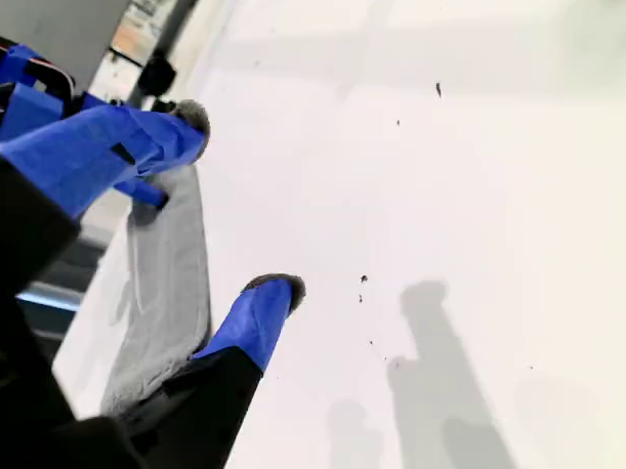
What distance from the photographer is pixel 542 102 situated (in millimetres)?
149

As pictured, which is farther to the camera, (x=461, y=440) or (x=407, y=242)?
(x=407, y=242)

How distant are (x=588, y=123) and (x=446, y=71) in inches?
2.80

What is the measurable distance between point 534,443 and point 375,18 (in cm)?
22.0

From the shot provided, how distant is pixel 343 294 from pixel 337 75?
0.462 feet

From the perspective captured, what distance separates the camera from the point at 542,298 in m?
0.130

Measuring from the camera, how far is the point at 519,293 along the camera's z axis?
5.34 inches

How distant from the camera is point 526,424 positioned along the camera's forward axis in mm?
121

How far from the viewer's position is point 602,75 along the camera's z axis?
0.135 m

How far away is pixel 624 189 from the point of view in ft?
0.398

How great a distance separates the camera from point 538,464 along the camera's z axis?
11.5 centimetres

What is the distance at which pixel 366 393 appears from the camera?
6.56 inches

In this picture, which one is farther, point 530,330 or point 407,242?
point 407,242

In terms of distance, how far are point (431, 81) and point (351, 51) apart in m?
0.083

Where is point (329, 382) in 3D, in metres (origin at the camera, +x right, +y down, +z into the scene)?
(0.007, 0.059, 0.183)

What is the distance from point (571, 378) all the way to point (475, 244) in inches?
2.01

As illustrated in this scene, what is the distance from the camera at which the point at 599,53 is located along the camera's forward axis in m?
0.137

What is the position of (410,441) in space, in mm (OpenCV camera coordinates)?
(31, 65, 145)

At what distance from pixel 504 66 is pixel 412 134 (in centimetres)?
4.5

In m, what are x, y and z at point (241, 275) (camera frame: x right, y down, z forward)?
(-0.043, 0.025, 0.276)
